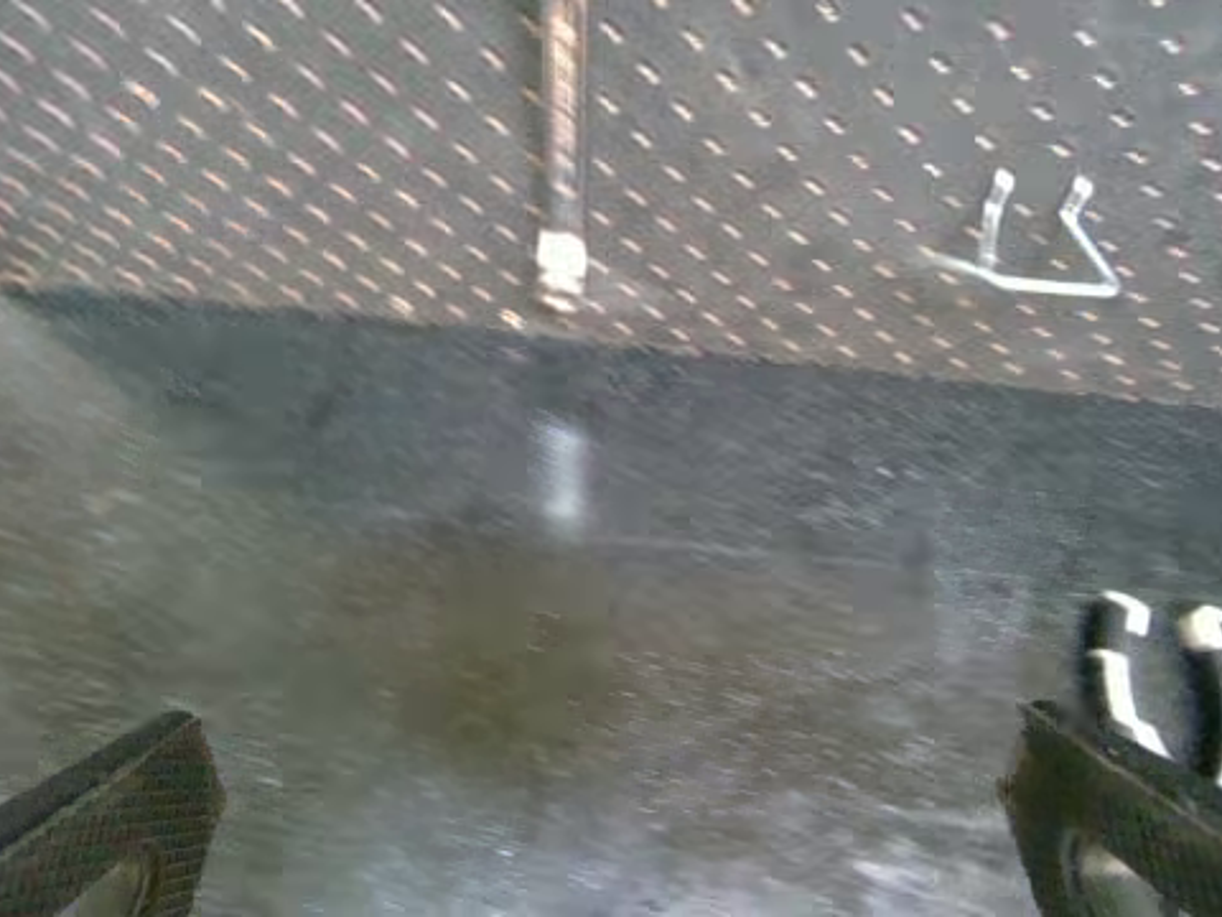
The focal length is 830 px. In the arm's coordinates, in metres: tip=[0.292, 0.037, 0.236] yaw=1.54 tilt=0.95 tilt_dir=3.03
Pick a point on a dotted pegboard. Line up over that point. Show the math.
Dotted pegboard: pixel (266, 154)
Where the gripper would land: (553, 844)
Gap right in the image ≈ -0.127 m
Gap up in the image ≈ 0.230 m
Image right, in the arm's axes = (cos(yaw), sin(yaw)) = (cos(1.54), sin(1.54)) = (0.031, 1.000)
Image up, in the arm's axes = (-sin(yaw), cos(yaw)) = (-1.000, 0.031)
Move = gap right · image right + gap up · image up = -0.127 · (0.031, 1.000) + 0.230 · (-1.000, 0.031) = (-0.234, -0.120) m
New position = tip + move = (0.292, 0.037) + (-0.234, -0.120) = (0.058, -0.083) m
Distance to move = √((-0.234)² + (-0.120)²) = 0.263 m
Already lined up (within 0.02 m)? 0.263 ≥ 0.02, so no
